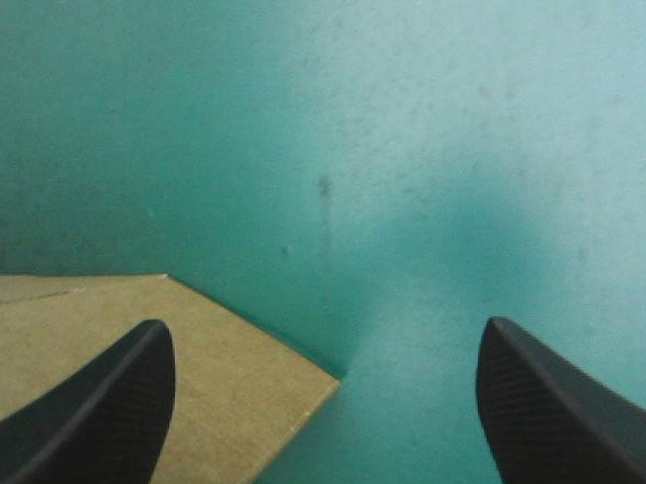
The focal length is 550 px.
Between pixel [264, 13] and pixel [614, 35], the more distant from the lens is pixel [264, 13].
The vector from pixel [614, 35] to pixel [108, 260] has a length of 25.8cm.
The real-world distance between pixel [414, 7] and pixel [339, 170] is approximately 7.8cm.
